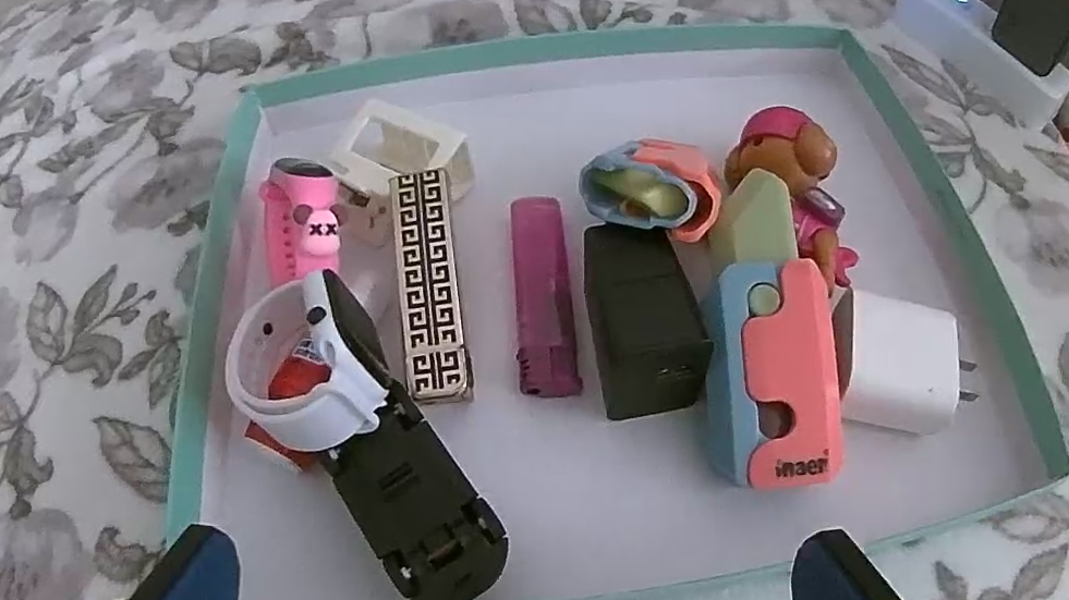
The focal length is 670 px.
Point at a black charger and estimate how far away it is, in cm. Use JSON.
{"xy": [646, 337], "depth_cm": 18.5}
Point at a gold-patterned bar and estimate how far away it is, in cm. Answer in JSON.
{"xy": [430, 304], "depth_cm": 21.6}
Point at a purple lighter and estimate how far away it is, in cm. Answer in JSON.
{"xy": [545, 301], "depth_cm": 22.9}
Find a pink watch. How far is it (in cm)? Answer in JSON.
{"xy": [305, 228], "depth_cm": 20.9}
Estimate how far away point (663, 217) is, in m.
0.201
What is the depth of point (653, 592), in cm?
17.3
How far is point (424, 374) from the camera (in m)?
0.211
